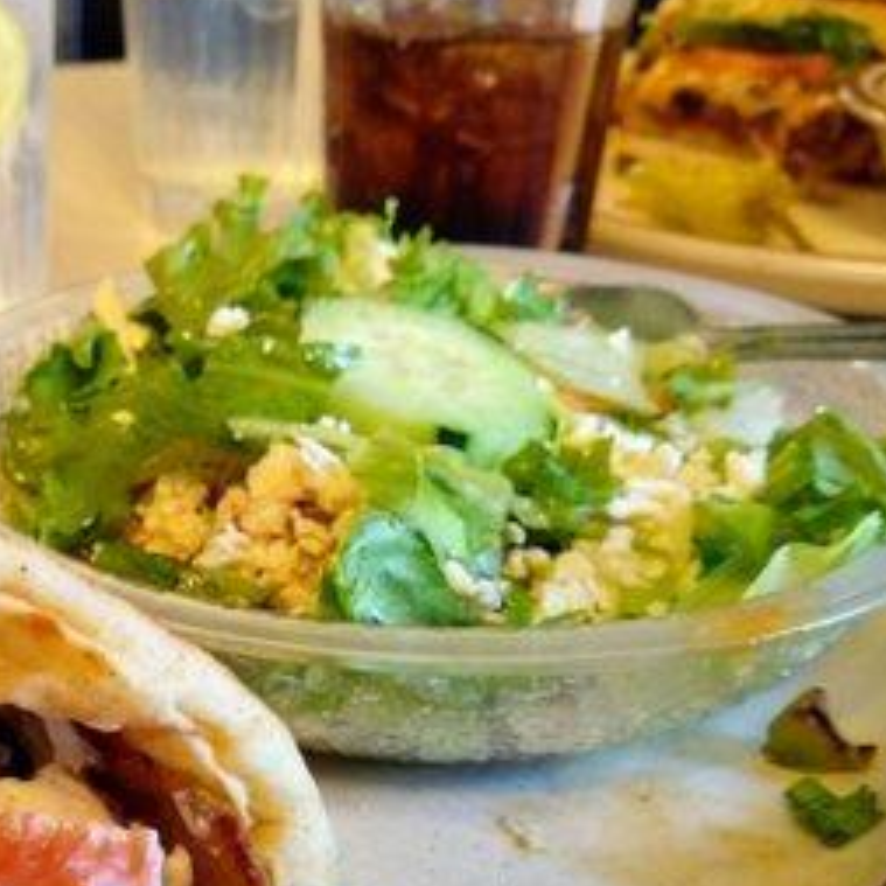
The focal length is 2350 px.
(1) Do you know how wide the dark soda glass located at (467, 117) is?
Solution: 7.4 cm
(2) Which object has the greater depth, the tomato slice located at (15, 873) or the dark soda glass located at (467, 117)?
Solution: the dark soda glass
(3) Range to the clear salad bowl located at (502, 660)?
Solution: 38.4 cm
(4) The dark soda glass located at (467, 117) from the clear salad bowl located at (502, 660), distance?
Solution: 27.2 cm
